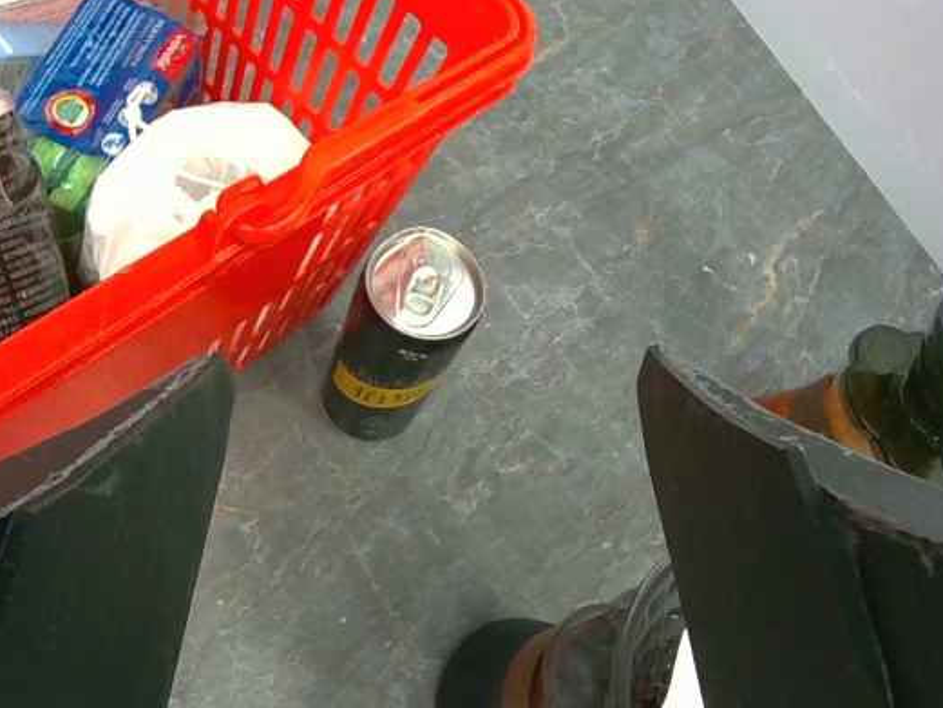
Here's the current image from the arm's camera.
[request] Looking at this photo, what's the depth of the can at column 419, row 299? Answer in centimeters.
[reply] 34cm
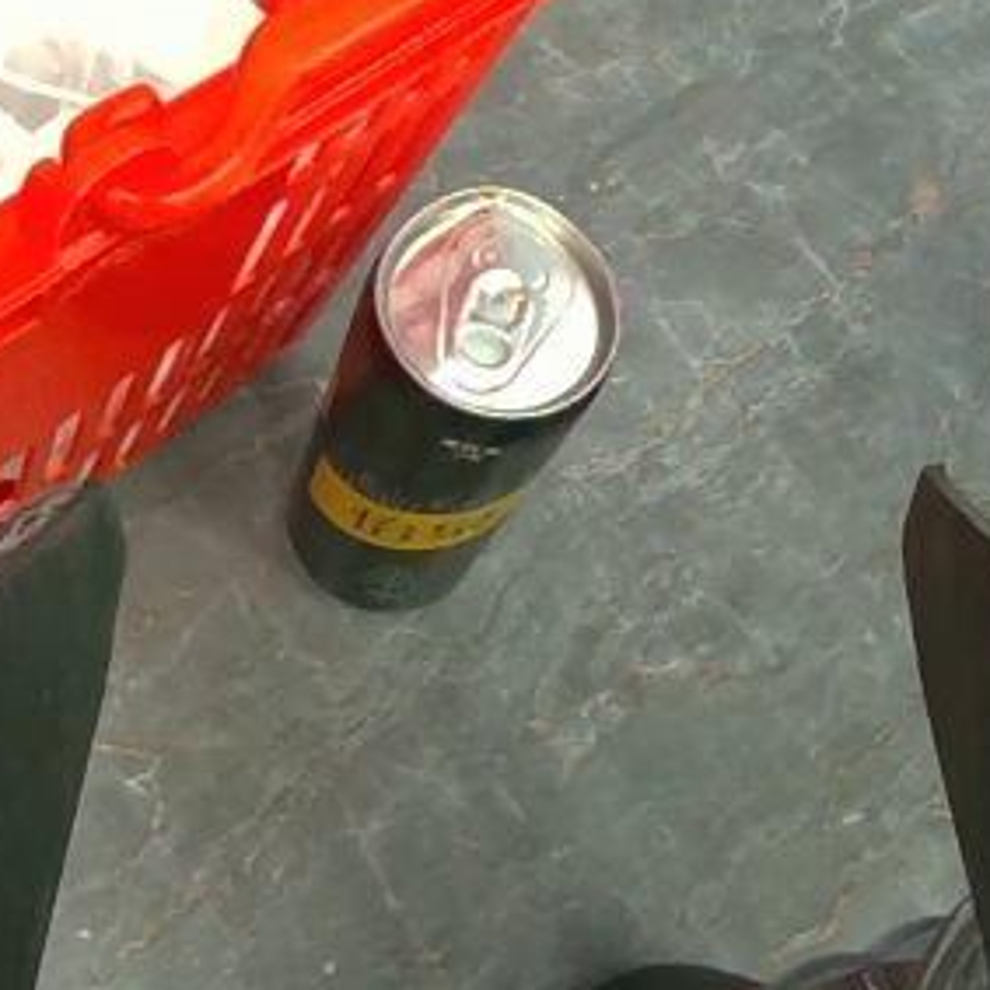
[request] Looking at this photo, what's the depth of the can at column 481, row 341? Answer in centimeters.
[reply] 32cm
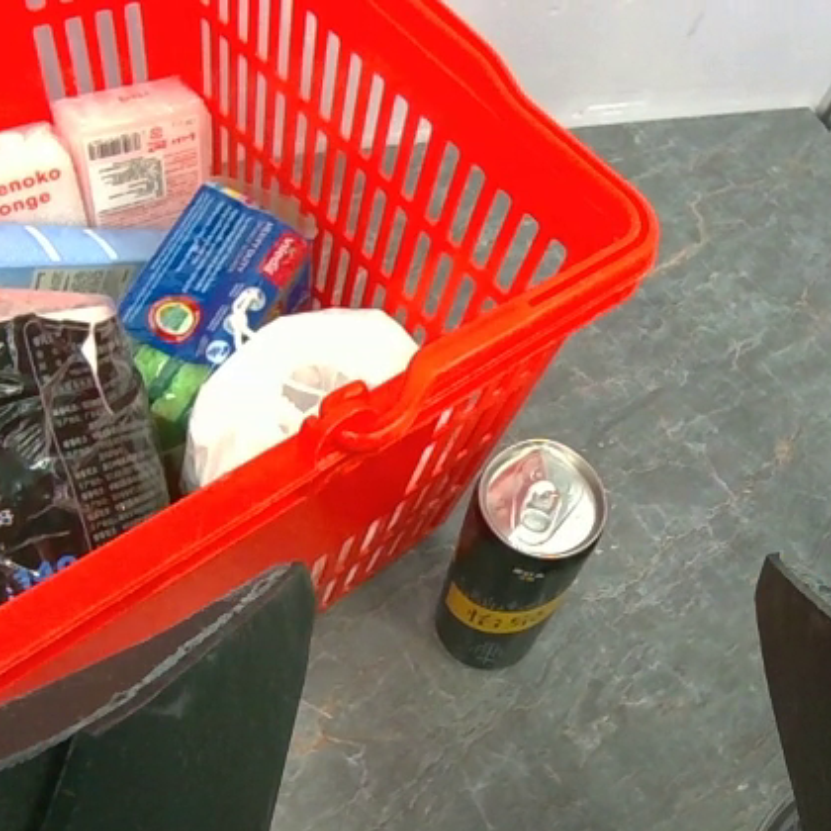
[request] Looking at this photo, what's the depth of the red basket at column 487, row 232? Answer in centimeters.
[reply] 37cm
